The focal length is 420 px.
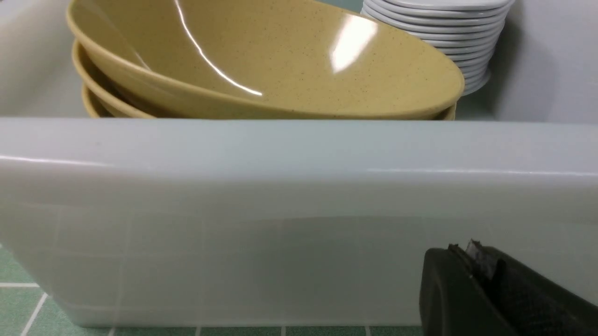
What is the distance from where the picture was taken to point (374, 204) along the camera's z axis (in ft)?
0.379

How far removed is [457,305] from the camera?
0.289 feet

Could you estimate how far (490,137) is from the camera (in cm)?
12.4

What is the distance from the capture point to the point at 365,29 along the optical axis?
30.9 cm

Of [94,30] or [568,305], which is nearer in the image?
[568,305]

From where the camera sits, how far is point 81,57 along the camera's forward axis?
0.169 metres

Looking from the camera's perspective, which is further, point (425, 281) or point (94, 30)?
point (94, 30)

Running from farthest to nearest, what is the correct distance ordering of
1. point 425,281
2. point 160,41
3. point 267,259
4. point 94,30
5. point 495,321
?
point 160,41, point 94,30, point 267,259, point 425,281, point 495,321

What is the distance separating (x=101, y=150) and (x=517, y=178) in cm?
11.2

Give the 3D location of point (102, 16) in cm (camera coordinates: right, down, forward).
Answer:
(-10.5, -8.3, 22.4)

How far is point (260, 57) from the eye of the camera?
1.059 feet

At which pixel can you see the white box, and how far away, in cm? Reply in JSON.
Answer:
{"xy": [233, 196], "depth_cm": 11.5}

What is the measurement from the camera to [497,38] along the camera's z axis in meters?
0.387

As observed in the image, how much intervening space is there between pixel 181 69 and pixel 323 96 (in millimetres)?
102

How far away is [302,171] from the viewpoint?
110mm

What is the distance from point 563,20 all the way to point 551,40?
0.059 ft

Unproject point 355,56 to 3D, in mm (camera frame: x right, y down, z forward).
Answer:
(40, -86, 310)

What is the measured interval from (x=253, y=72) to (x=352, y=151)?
222 millimetres
